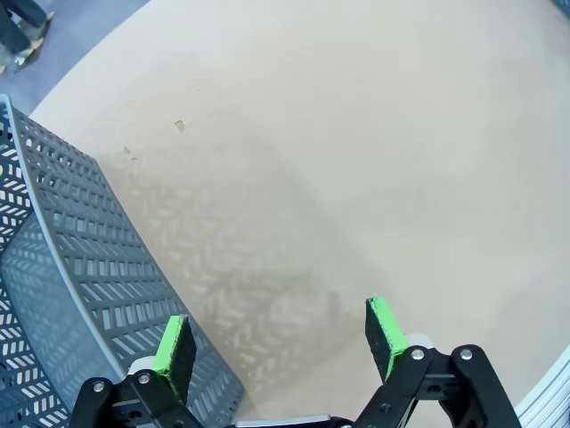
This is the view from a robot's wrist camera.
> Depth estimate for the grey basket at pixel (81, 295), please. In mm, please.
134 mm
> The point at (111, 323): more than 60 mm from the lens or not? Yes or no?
yes
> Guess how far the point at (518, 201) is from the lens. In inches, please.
9.2 in
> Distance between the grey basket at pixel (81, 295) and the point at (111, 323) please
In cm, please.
2.2 cm
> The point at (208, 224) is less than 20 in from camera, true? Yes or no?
yes
